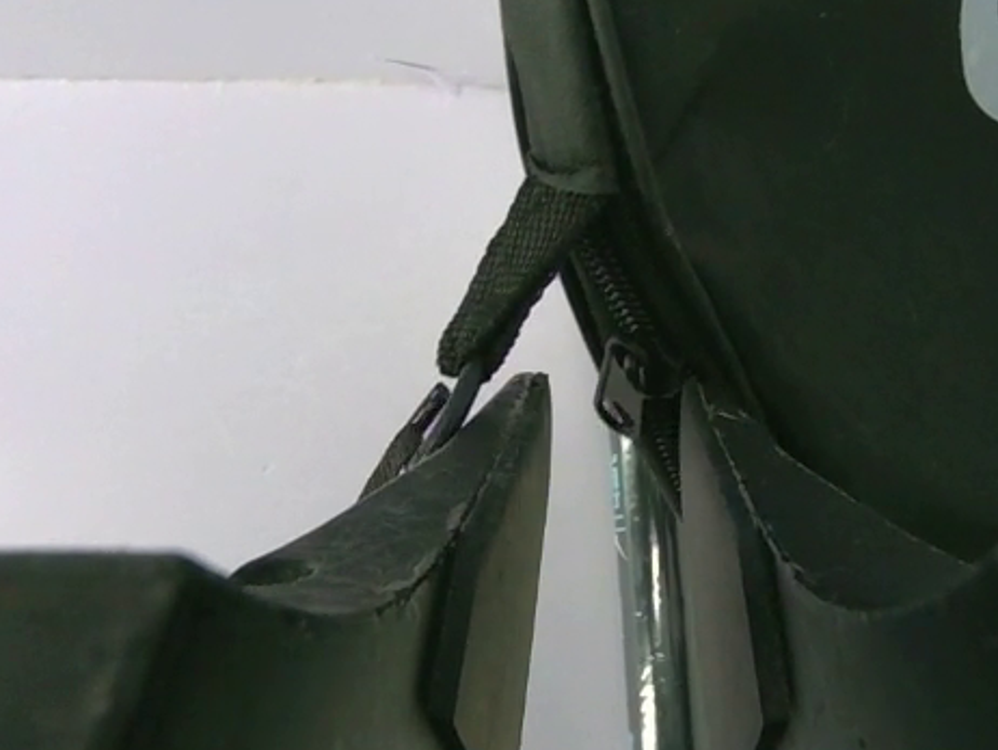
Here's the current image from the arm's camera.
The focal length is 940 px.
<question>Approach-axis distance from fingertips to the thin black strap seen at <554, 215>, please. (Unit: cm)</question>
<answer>0.9 cm.</answer>
